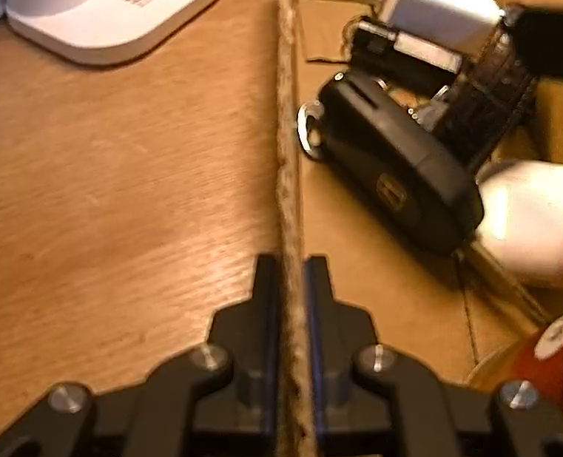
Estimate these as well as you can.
Checking the spot at pixel 375,206 against the spot at pixel 109,378, the farther from the camera turns out to be the spot at pixel 375,206.
Checking the spot at pixel 44,157 against the spot at pixel 379,379, the farther from the camera turns out to be the spot at pixel 44,157.
Checking the spot at pixel 359,195 against the spot at pixel 396,140, the farther from the camera turns out to be the spot at pixel 359,195.
Seen from the camera, the spot at pixel 536,58 lies at a depth of 0.093 meters.
A string stretched from the spot at pixel 375,206 to the spot at pixel 109,378 would measure 0.104 meters.
The spot at pixel 359,195 and the spot at pixel 379,379 are 0.091 meters apart.
